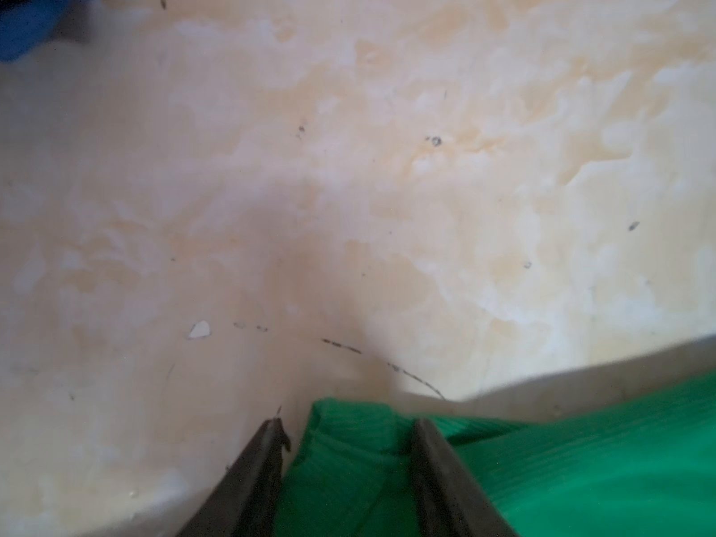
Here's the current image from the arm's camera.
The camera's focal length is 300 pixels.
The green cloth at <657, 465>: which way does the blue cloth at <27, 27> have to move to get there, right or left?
Right
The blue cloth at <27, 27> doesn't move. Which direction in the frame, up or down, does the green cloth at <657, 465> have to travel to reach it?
Up
